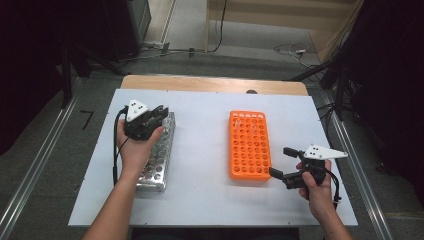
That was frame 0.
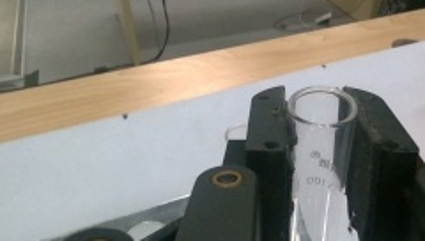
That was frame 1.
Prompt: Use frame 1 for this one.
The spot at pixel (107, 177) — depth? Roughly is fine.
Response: 29 centimetres

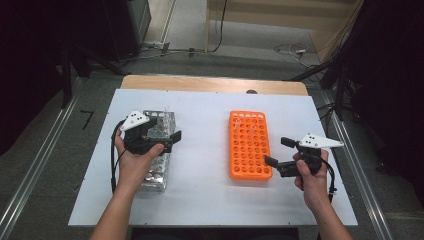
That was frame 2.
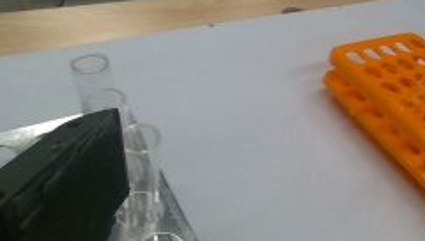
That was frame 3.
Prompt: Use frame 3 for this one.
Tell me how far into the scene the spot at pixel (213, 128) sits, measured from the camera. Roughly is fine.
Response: 31 centimetres

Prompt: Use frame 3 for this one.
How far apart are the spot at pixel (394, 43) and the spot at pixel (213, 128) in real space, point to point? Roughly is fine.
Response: 20 centimetres

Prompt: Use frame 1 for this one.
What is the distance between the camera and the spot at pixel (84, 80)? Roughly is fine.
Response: 42 centimetres

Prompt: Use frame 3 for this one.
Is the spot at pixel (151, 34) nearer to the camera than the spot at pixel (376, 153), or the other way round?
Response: the spot at pixel (376, 153)

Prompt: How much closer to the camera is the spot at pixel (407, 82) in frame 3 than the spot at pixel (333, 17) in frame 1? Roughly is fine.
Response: 165 centimetres

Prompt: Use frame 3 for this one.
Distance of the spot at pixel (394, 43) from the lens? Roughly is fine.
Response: 35 centimetres

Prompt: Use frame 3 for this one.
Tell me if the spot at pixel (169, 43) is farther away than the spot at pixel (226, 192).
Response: yes

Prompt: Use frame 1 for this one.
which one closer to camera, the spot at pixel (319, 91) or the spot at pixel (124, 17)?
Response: the spot at pixel (319, 91)

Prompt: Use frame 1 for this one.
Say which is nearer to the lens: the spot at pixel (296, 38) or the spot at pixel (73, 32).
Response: the spot at pixel (296, 38)

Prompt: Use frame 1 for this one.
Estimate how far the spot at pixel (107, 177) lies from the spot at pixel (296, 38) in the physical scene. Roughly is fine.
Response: 30 centimetres

